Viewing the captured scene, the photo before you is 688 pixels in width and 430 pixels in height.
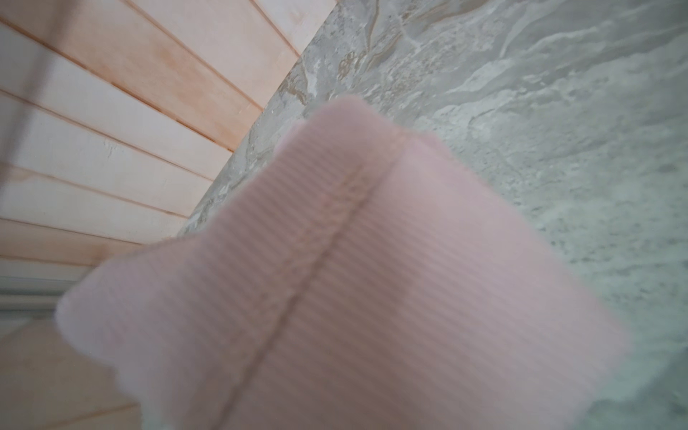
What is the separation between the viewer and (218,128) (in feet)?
0.946

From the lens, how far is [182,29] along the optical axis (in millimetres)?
221

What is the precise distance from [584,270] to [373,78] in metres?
0.164

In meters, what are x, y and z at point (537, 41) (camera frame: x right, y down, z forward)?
(0.102, -0.086, 0.123)

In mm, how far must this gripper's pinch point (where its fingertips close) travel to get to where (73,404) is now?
403

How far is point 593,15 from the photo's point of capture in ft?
0.367

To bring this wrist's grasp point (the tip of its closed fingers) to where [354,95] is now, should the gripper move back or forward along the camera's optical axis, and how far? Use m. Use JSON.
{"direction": "forward", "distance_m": 0.095}

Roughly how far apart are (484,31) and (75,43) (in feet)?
1.016

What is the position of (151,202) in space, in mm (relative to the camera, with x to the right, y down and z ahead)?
(-241, -23, 312)

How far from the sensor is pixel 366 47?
7.67 inches

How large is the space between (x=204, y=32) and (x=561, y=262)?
31.3cm

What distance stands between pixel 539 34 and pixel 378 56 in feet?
0.323

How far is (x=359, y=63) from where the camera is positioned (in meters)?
0.196

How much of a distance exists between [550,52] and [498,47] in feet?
0.083

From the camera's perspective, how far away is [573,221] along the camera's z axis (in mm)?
99

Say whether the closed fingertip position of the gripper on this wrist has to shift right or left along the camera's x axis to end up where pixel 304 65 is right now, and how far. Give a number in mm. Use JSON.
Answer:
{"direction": "left", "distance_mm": 32}

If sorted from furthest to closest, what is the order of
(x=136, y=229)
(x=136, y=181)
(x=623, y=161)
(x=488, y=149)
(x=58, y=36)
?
1. (x=136, y=229)
2. (x=136, y=181)
3. (x=58, y=36)
4. (x=488, y=149)
5. (x=623, y=161)

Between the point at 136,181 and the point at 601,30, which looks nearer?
the point at 601,30

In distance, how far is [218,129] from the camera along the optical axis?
289 mm

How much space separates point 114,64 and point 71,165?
114 millimetres

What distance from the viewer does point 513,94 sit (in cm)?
12.4

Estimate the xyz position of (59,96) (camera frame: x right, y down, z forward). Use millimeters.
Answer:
(-248, -104, 214)

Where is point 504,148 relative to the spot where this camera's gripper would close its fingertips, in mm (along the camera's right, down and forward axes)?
(85, -85, 26)

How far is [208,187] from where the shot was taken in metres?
0.333

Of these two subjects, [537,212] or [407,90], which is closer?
[537,212]

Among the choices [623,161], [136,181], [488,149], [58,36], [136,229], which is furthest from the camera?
[136,229]

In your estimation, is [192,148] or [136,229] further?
[136,229]
